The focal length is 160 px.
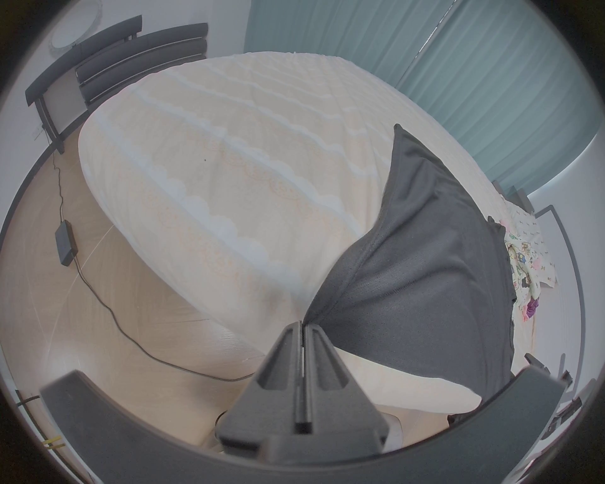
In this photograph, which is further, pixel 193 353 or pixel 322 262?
pixel 193 353

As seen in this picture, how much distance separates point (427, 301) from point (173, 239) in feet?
0.81

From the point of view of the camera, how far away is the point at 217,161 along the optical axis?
13.0 cm

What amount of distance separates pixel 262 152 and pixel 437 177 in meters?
0.29

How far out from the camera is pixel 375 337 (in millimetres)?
120

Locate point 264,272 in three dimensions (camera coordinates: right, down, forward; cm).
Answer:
(-2.6, 2.1, 11.2)

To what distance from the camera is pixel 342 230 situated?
0.14m

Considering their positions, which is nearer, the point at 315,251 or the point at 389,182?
the point at 315,251

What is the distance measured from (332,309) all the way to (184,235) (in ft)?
0.40

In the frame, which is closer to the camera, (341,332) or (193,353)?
(341,332)

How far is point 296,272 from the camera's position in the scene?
11.8cm

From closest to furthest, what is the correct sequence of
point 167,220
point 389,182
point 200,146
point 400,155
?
point 167,220, point 200,146, point 389,182, point 400,155

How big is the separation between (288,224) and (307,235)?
1.8 cm

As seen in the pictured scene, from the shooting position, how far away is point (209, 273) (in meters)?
0.10

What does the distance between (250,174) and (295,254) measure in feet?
0.27

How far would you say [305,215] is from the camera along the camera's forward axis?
0.14 m

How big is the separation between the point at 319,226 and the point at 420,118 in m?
0.82

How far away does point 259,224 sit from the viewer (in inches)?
4.80

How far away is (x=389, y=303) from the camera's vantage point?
0.431 feet

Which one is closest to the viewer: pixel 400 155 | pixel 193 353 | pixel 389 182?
pixel 389 182

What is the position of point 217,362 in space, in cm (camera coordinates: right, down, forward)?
(-24.3, 35.0, 37.7)

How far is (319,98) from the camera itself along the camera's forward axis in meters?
0.24

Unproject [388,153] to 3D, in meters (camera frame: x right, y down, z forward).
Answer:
(0.142, -0.144, 0.226)
